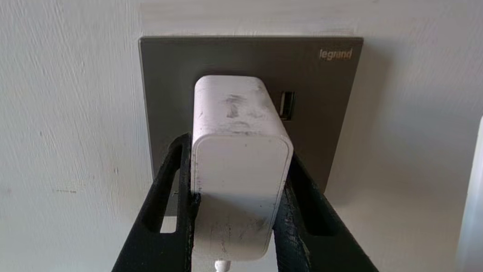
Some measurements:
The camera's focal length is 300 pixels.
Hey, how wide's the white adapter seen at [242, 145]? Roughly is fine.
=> 3 cm
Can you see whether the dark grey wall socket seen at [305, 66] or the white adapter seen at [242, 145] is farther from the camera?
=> Farther: the dark grey wall socket
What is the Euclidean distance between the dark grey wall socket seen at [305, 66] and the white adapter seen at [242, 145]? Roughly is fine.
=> They're about 6 cm apart.
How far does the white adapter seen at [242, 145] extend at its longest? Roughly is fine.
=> It's about 7 cm long.
